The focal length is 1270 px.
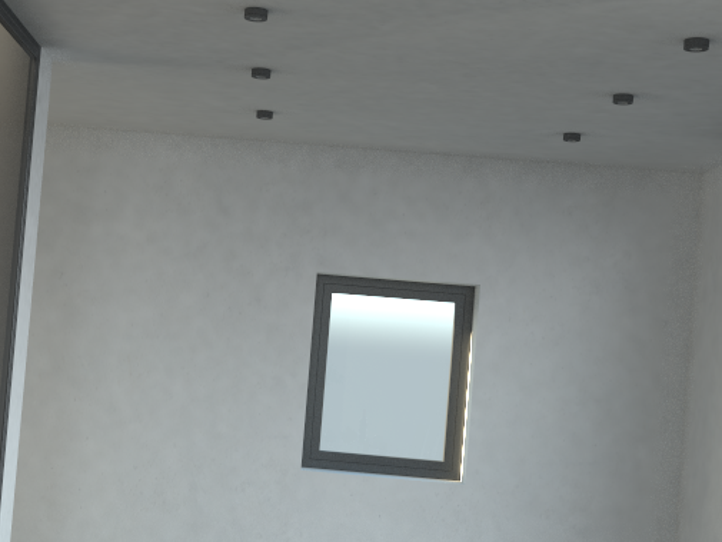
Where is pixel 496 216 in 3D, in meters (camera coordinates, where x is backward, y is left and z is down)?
(-7.13, -0.74, -0.30)

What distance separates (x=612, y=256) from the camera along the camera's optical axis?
23.4 feet

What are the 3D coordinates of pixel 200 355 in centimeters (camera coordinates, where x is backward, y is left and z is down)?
(-698, 89, 47)

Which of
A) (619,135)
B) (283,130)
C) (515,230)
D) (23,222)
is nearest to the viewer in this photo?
(23,222)

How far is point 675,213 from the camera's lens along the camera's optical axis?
718cm

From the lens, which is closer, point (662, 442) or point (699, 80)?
point (699, 80)

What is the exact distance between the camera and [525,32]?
4.44 metres

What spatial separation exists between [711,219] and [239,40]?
10.5ft

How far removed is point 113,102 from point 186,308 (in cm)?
134

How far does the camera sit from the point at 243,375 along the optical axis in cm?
699

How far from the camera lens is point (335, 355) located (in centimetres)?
724

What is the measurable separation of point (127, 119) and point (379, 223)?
150 centimetres

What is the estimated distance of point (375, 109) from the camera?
19.5 feet

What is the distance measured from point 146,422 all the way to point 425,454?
1.59 metres

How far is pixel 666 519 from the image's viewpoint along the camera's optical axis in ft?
23.2

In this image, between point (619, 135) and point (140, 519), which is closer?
point (619, 135)

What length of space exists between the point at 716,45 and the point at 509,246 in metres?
2.75

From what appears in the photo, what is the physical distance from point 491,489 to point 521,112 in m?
2.26

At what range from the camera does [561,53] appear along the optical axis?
15.5ft

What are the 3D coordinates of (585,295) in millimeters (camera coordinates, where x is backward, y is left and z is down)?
(-7125, -1218, 136)

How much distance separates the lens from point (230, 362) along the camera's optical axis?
6.99 m

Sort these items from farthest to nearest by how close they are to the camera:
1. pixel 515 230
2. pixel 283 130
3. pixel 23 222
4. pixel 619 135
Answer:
1. pixel 515 230
2. pixel 283 130
3. pixel 619 135
4. pixel 23 222

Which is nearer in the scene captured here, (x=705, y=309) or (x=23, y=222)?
(x=23, y=222)
